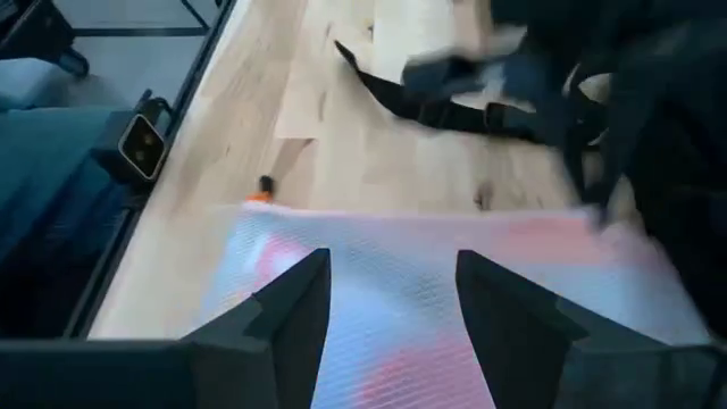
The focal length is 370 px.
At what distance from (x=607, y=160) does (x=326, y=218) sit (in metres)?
0.19

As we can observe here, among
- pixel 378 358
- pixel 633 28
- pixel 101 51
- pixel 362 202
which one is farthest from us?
pixel 101 51

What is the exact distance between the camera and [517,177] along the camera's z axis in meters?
0.30

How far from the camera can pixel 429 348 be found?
9.02 inches

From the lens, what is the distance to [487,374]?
0.09 meters

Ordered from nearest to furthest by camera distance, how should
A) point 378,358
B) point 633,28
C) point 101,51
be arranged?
point 633,28
point 378,358
point 101,51

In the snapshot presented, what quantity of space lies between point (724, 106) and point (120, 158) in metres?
0.42

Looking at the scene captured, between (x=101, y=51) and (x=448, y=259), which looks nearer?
(x=448, y=259)

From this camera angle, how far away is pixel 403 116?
343 millimetres

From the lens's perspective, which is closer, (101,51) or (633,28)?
(633,28)

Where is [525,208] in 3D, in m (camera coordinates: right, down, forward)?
(0.126, 0.002, 0.284)

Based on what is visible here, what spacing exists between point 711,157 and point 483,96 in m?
0.18

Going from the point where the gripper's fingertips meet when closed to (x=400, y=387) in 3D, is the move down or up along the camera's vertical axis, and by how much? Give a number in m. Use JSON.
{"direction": "down", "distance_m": 0.090}

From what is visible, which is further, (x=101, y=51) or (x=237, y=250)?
(x=101, y=51)

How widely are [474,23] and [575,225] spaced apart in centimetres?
27.2

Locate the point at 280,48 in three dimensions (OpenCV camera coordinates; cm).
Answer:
(-9.5, -18.1, 41.8)

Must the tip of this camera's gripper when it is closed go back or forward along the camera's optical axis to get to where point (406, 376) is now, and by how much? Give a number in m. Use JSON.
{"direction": "forward", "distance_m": 0.111}

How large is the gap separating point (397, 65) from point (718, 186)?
0.28m

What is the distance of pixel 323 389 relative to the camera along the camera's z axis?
220 millimetres

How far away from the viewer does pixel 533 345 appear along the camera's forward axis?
6.7 cm

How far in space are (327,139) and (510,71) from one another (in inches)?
7.30

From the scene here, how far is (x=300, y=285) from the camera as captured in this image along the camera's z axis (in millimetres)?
77

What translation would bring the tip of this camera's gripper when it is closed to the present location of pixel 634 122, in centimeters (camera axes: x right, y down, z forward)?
(10.8, -5.5, 5.0)

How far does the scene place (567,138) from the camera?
0.604 ft

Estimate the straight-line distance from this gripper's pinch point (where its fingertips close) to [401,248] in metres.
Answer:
0.16

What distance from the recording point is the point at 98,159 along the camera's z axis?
0.925ft

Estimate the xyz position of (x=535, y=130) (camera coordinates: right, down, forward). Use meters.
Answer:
(0.149, -0.066, 0.315)
